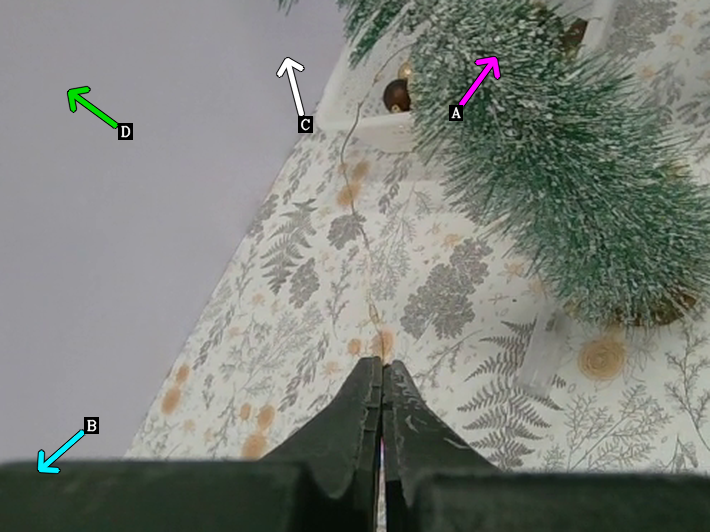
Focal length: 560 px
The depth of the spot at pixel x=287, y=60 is 90.0 cm.
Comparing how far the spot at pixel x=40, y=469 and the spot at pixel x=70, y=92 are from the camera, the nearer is the spot at pixel x=40, y=469.
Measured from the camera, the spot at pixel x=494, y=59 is 27.5 cm away.
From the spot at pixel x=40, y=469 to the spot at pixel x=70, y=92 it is 76.1 cm.
